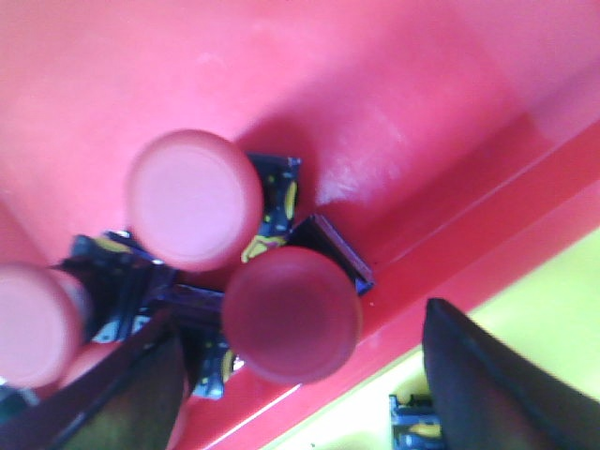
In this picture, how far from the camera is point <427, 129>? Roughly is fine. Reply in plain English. I'd say 185 millimeters.
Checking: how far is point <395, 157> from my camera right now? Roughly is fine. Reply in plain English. Roughly 188 millimeters from the viewpoint.
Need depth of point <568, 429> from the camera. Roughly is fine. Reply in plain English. Approximately 62 millimeters.
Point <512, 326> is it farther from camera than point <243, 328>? yes
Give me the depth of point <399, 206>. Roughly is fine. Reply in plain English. 190 millimeters or so.
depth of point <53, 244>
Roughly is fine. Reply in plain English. Roughly 215 millimeters.
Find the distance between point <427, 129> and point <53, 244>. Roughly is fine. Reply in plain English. Best guess: 174 millimeters.
